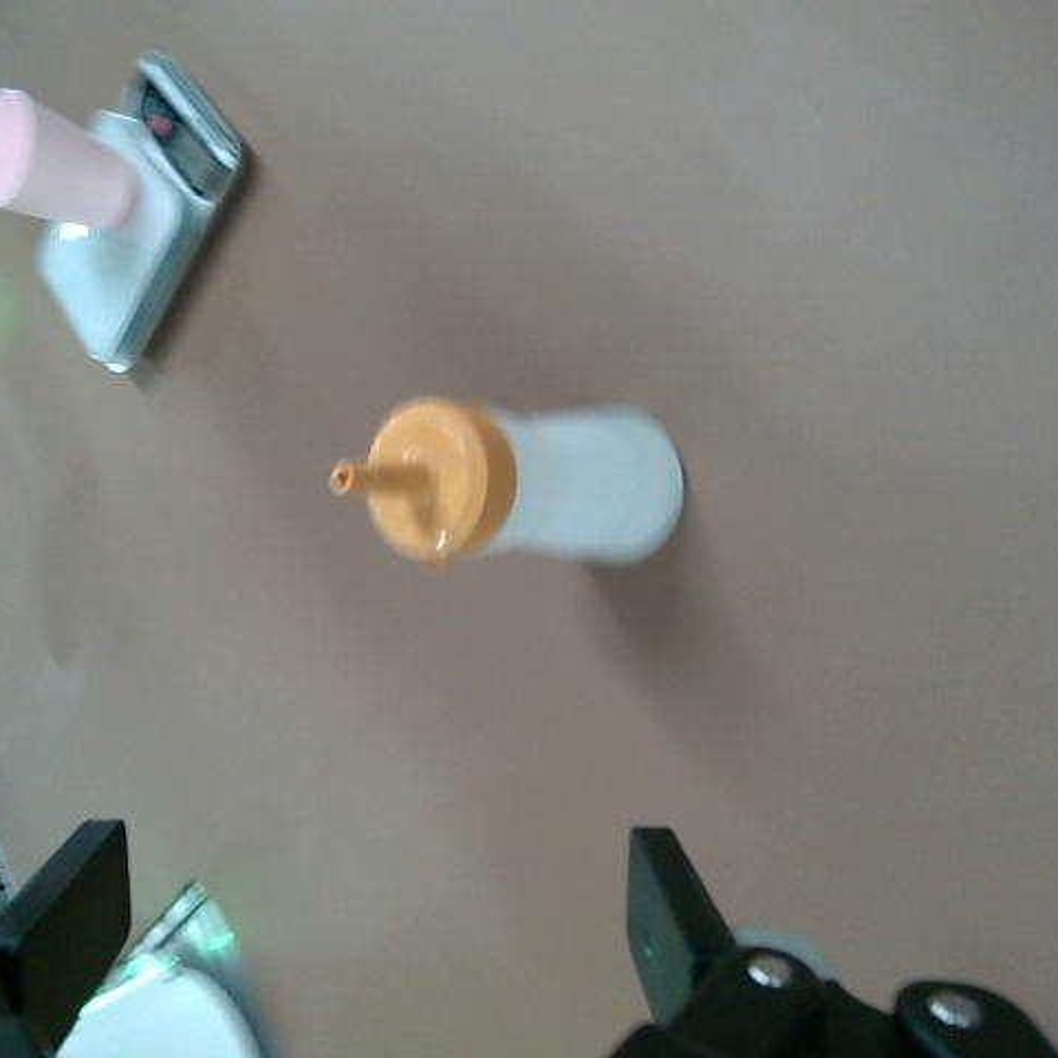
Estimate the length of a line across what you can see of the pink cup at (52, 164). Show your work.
Actual size ≈ 6.6 cm
Edge pixels: (42, 216), (63, 117)
Size in pixels = √((63 - 42)² + (216 - 117)²) = 101 px
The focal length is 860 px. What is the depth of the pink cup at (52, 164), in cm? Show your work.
Distance from the camera = focal length · actual size / size in pixels = 860 · 6.6 / 101 = 56.2 cm
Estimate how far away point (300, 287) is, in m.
0.56
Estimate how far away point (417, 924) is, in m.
0.49
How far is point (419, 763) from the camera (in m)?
0.49
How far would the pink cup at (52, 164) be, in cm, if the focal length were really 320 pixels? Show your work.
Distance from the camera = focal length · actual size / size in pixels = 320 · 6.6 / 101 = 20.9 cm
